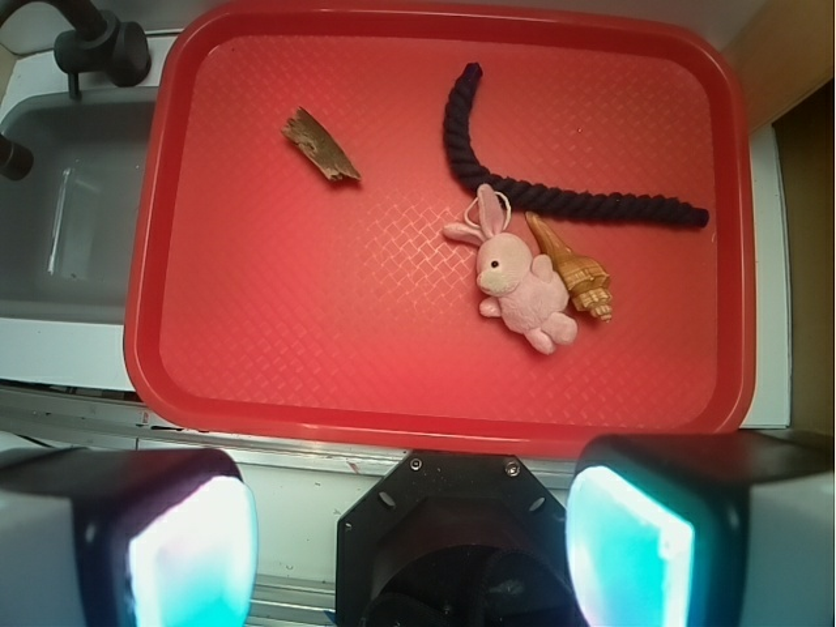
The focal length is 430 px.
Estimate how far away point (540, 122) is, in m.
0.283
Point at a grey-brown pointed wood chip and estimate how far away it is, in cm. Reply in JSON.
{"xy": [321, 144], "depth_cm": 27.8}
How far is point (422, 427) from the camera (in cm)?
26.0
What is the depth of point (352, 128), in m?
0.291
